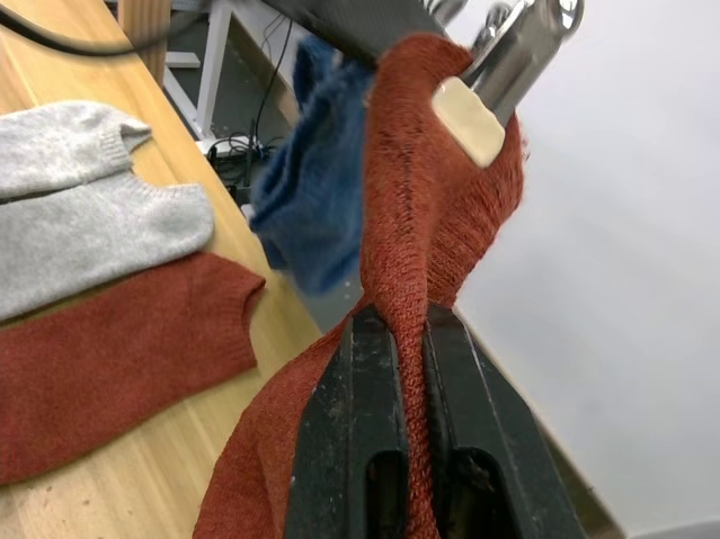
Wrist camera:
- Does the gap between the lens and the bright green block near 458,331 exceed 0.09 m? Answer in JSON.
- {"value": null}
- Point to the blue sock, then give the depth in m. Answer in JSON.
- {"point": [314, 191], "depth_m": 0.18}
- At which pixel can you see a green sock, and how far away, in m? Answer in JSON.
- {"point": null, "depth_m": null}
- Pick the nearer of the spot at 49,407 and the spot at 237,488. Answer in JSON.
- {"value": "spot at 237,488"}
